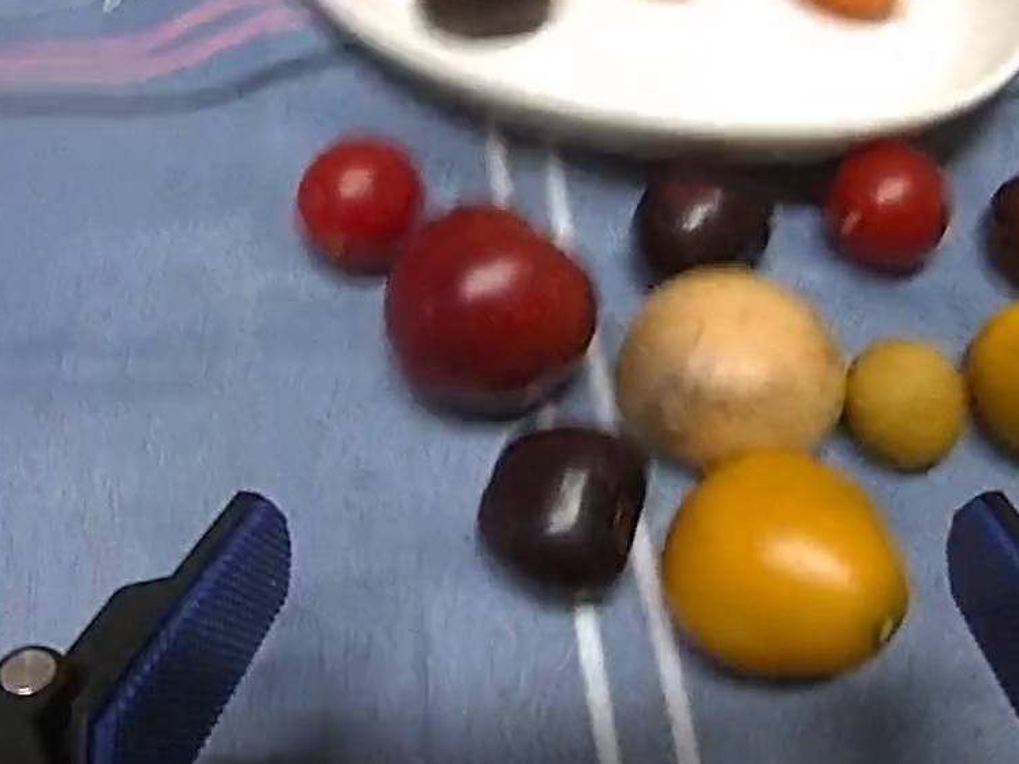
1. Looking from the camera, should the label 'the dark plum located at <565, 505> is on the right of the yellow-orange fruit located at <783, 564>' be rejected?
yes
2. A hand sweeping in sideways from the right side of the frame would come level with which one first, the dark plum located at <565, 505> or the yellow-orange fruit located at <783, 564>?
the yellow-orange fruit
